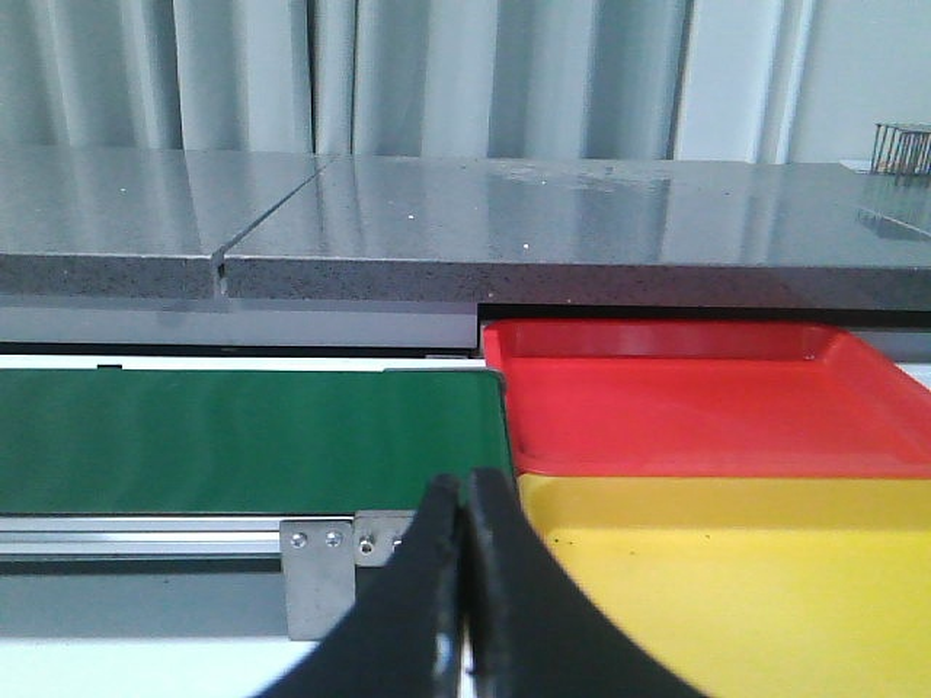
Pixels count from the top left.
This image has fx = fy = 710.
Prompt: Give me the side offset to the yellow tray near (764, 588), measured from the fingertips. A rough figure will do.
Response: 154 millimetres right

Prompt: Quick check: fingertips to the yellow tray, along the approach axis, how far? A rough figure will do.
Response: 210 millimetres

